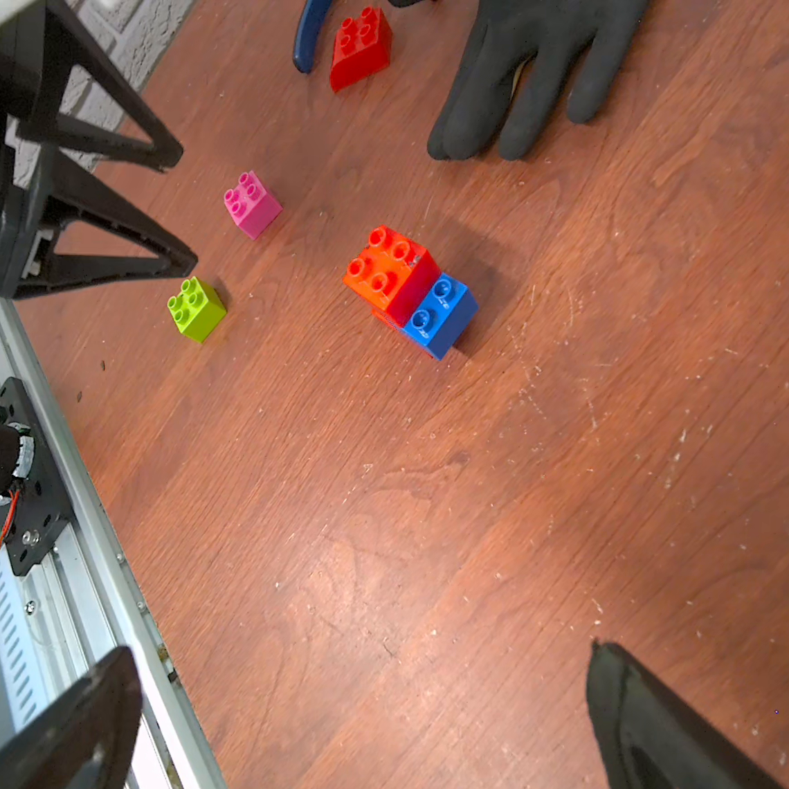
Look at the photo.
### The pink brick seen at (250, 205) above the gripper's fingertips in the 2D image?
yes

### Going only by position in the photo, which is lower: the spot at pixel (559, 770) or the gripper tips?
the spot at pixel (559, 770)

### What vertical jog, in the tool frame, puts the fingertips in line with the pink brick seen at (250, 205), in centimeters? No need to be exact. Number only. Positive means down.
-6

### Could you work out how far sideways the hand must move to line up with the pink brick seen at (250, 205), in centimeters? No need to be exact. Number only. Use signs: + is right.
-9

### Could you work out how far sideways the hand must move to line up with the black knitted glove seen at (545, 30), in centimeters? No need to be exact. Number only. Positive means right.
9

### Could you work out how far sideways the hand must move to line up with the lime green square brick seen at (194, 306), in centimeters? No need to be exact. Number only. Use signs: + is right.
-13

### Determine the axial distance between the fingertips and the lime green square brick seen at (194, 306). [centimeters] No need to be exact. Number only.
26

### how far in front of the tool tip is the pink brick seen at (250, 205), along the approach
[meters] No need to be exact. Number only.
0.29

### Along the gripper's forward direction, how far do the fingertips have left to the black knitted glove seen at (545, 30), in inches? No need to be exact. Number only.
9

